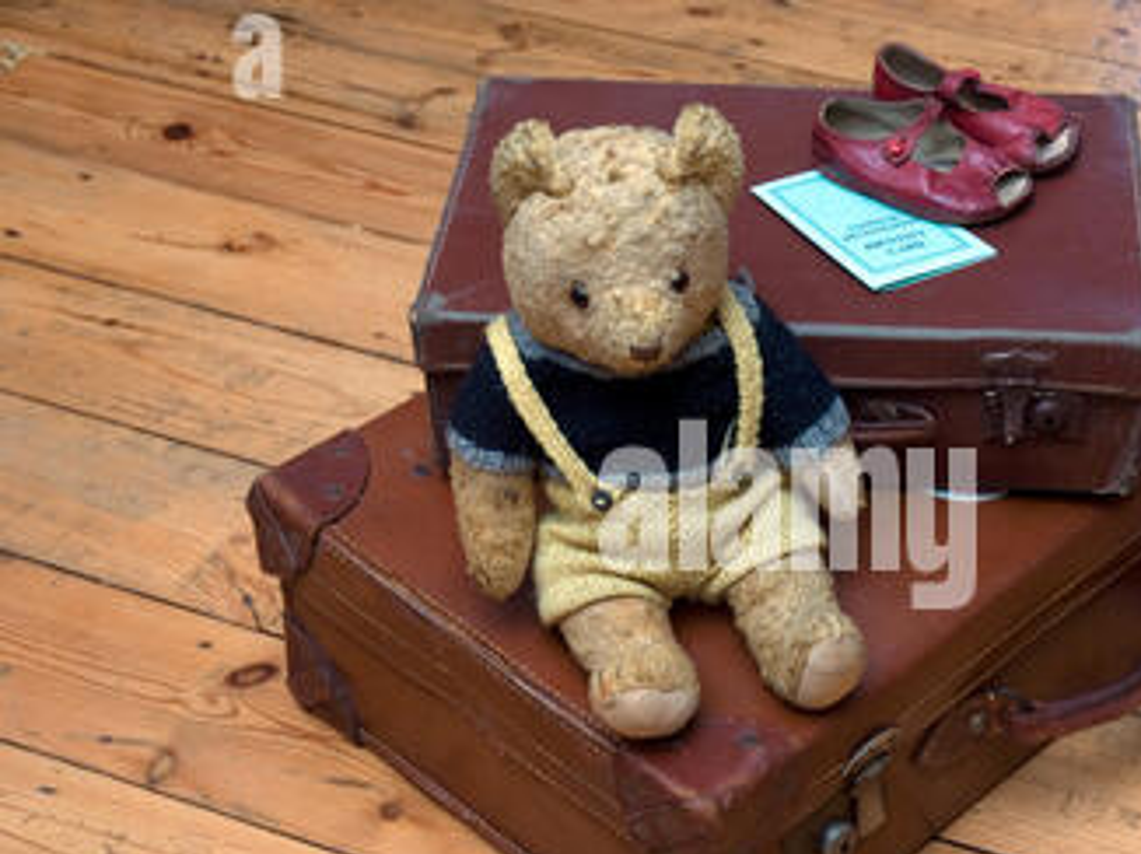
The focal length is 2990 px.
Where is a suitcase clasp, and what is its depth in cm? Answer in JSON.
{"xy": [841, 813], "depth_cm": 169.3}
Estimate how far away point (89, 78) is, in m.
2.485
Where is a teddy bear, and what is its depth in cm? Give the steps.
Position in the image: (652, 428)
Endpoints: (582, 134), (694, 708)
Apparent size = √((694 − 582)² + (708 − 134)²) = 585 px
Actual size ≈ 31.8 cm
Depth = focal length × actual size ÷ apparent size = 2990 × 31.8 ÷ 585 = 162.5 cm
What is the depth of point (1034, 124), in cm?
186.1
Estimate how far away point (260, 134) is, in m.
2.418
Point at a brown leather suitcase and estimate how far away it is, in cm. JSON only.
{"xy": [922, 698], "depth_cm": 169.2}
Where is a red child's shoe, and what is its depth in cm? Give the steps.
Position in the image: (915, 159)
Endpoints: (817, 124), (1027, 197)
Apparent size = √((1027 − 817)² + (197 − 124)²) = 222 px
Actual size ≈ 13.7 cm
Depth = focal length × actual size ÷ apparent size = 2990 × 13.7 ÷ 222 = 184.5 cm
